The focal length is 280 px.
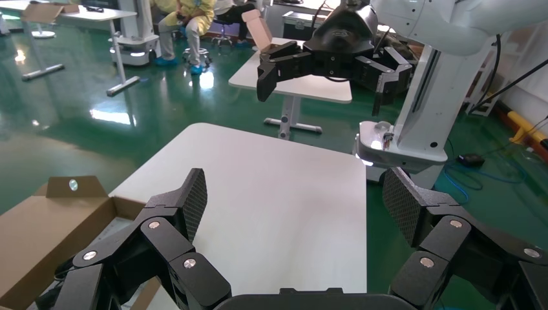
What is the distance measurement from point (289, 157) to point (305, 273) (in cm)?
38.6

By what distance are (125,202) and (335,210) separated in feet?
1.529

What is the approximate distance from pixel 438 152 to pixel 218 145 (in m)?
1.543

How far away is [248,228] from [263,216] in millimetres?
50

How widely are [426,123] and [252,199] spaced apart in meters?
1.450

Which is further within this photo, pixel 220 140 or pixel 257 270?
pixel 220 140

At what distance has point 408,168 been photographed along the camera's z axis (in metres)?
1.849

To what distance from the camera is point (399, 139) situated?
1.843m

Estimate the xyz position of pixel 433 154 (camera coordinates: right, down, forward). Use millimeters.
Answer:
(1021, -29, 1802)

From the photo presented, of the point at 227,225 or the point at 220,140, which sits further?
the point at 220,140

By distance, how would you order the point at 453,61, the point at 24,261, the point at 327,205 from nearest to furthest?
the point at 24,261 < the point at 327,205 < the point at 453,61

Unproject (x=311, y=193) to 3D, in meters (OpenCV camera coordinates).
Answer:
(0.094, 0.089, 0.718)

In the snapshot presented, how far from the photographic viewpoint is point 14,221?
0.537 metres

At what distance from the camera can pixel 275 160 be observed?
825 mm

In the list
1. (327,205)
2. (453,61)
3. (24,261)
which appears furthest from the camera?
(453,61)

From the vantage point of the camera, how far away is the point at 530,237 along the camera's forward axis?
1.782m

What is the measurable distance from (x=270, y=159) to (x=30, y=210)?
1.837 feet

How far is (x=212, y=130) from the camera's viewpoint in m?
0.942

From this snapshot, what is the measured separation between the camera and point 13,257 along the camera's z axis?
0.466 m

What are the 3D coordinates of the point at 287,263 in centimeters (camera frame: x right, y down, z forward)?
(2.4, 20.4, 54.4)

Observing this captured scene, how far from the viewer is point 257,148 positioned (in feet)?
2.852

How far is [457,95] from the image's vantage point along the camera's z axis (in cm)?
158.6

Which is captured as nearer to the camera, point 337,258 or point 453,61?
point 337,258
